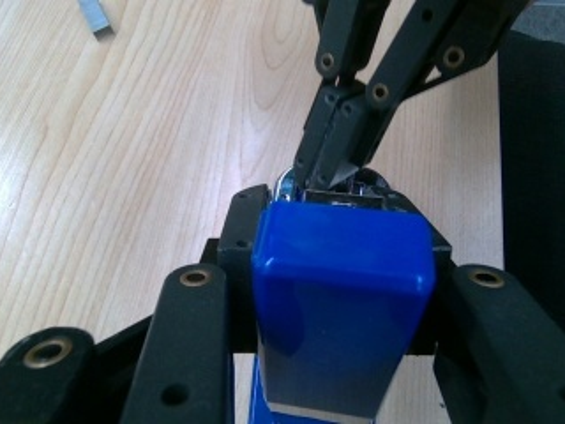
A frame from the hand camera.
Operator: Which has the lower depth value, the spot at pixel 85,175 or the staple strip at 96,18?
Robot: the spot at pixel 85,175
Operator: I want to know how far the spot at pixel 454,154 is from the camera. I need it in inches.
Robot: 7.8 inches
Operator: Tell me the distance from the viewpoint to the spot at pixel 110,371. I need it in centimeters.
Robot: 6.6 centimeters
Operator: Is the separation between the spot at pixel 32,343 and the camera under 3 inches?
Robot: yes
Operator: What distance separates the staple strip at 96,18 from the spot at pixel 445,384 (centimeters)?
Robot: 28.3 centimeters
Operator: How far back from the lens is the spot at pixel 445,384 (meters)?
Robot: 0.073 meters
